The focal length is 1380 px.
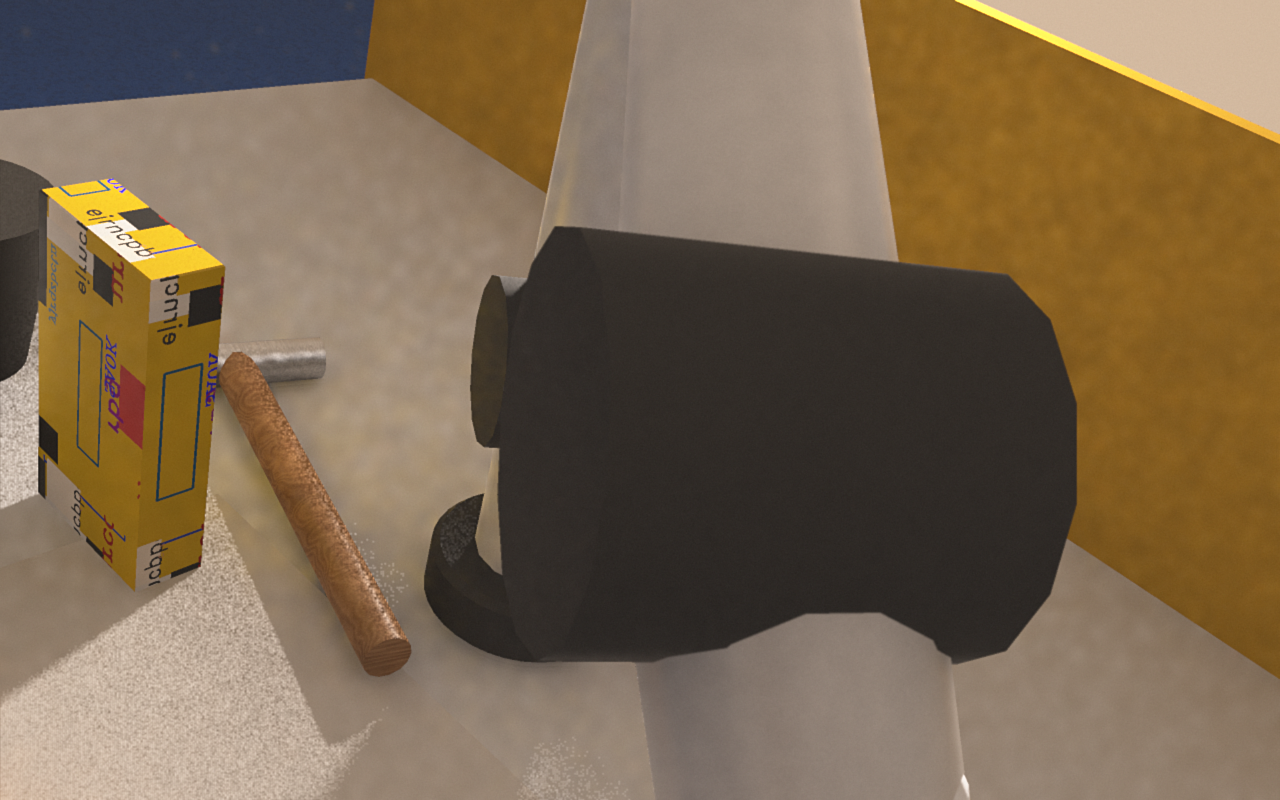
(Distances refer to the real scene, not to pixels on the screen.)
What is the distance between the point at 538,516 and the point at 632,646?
0.112 feet

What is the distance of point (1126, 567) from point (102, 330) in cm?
64.5

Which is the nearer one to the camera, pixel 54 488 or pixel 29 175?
pixel 54 488

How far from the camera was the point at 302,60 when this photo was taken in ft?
10.29

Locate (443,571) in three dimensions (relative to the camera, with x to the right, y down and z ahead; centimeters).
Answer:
(-10.1, 8.8, 70.6)

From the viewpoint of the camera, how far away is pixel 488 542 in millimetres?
710

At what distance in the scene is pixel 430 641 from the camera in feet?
2.32

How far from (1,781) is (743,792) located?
1.441ft

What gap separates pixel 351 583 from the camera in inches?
27.27

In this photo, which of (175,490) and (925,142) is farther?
(925,142)

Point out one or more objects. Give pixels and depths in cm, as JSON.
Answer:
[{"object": "hammer", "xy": [308, 493], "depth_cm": 74.4}]

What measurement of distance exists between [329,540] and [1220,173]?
0.55 meters

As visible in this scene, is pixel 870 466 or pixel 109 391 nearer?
pixel 870 466

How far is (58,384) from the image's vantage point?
2.237 ft

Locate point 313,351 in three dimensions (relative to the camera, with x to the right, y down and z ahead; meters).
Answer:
(-0.206, -0.031, 0.867)

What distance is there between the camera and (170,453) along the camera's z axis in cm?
65.6

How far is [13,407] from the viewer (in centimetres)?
79.0

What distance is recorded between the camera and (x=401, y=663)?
67.8cm
